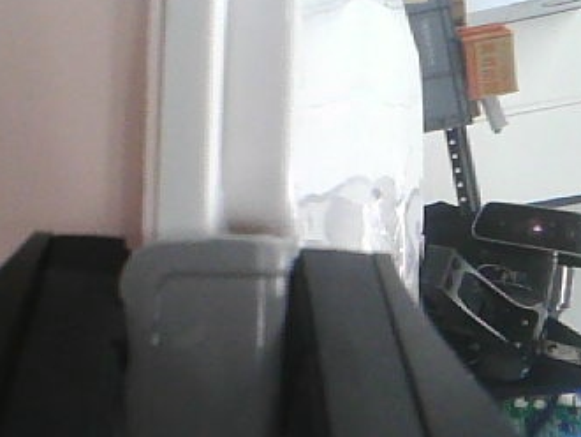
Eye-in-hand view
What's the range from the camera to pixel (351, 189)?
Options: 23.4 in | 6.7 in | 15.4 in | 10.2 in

6.7 in

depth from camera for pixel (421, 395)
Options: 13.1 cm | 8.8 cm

8.8 cm

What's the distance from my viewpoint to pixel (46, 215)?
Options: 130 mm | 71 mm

130 mm

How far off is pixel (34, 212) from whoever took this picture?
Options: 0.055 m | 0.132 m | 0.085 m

0.132 m

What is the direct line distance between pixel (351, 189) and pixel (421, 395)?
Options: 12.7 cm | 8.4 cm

8.4 cm

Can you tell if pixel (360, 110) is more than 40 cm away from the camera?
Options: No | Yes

No

